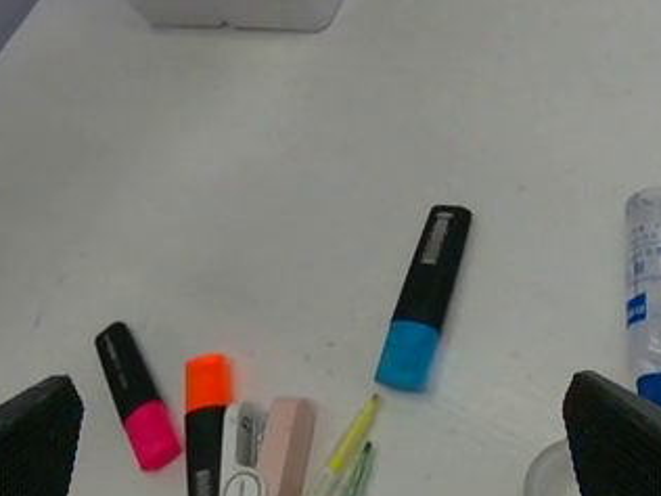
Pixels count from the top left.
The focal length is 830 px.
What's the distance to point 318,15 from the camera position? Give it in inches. approximately 22.5 in
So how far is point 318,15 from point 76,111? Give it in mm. approximately 224 mm
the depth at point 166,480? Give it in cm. approximately 45.4 cm
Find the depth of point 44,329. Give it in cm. approximately 55.8 cm
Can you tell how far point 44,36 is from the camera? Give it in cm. approximately 74.6 cm
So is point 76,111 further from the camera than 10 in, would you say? yes
